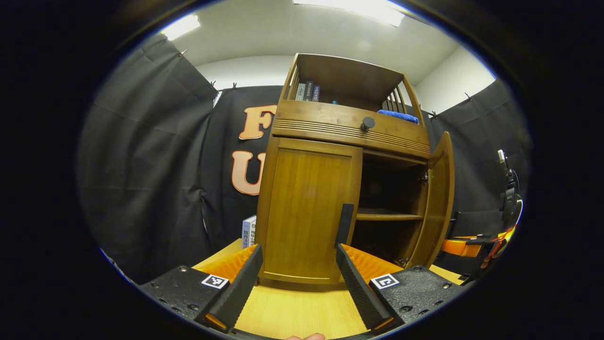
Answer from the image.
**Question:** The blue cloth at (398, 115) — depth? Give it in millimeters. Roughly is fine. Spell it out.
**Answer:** four hundred forty-one millimetres

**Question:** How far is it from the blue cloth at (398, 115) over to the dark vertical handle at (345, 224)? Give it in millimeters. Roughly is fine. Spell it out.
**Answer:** four hundred seventy-two millimetres

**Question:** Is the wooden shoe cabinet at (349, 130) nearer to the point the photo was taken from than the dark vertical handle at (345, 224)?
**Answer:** no

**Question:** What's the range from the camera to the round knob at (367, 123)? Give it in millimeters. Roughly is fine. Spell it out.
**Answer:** three hundred seventy-six millimetres

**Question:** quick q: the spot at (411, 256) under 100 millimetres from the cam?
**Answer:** no

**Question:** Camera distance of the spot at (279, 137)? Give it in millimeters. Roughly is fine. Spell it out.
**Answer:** four hundred twenty-six millimetres

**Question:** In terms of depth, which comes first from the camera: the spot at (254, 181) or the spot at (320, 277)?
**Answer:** the spot at (320, 277)

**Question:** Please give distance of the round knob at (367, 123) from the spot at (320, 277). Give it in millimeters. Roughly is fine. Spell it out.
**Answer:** five hundred thirty-eight millimetres

